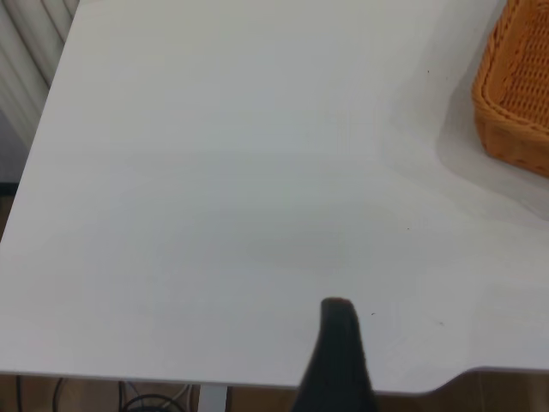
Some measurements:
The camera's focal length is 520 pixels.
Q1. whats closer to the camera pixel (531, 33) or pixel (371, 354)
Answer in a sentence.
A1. Between pixel (371, 354) and pixel (531, 33), the nearer to the camera turns out to be pixel (371, 354).

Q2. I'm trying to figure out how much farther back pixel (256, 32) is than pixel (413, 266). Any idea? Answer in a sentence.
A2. Subtracting the depth of pixel (413, 266) from that of pixel (256, 32) gives 0.144 meters.

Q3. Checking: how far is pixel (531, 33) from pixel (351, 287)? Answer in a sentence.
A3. The vector from pixel (531, 33) to pixel (351, 287) has a length of 0.369 meters.

